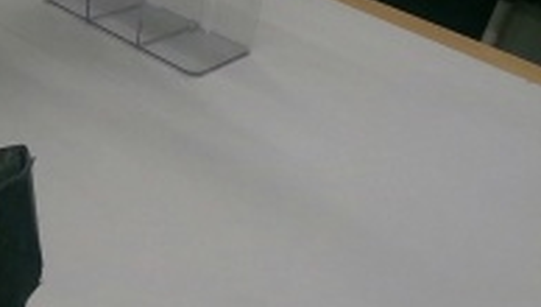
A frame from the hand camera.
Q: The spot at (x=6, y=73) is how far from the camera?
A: 293 mm
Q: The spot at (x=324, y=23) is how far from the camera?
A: 441 mm
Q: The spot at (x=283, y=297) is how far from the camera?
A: 215 mm
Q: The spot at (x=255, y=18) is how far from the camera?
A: 353 mm
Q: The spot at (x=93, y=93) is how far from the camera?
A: 295 mm
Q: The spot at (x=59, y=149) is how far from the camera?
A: 254 mm
